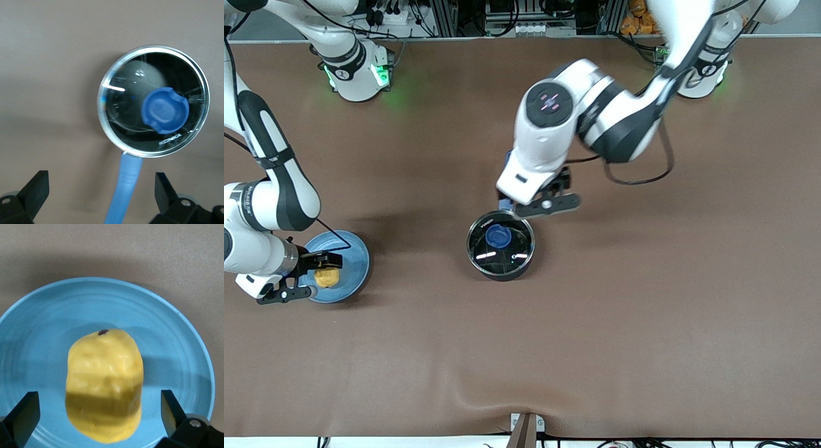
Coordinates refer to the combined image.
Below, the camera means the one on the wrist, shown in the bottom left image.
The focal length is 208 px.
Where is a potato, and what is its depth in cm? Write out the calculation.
Location: (105, 378)
Endpoints: (66, 383), (141, 388)
Span in the image = √((141 - 66)² + (388 - 383)²) = 75 px
True span ≈ 5.3 cm
Distance = focal length · true span / span in the image = 208 · 5.3 / 75 = 14.7 cm
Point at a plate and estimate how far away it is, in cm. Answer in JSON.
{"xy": [16, 352], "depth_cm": 18.0}
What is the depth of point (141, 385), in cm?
15.0
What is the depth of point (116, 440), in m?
0.149
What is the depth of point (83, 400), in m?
0.141
